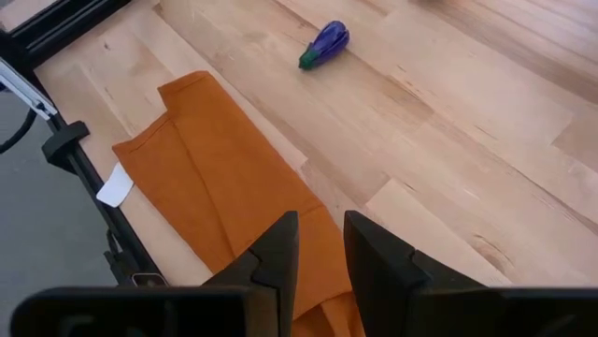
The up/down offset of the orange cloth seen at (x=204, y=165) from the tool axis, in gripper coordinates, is 6.1cm down.
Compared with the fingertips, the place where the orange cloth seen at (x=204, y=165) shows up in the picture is higher.
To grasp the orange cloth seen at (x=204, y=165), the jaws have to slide left.
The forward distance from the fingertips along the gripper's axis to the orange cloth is 23.3cm.
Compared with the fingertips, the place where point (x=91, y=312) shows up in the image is lower.
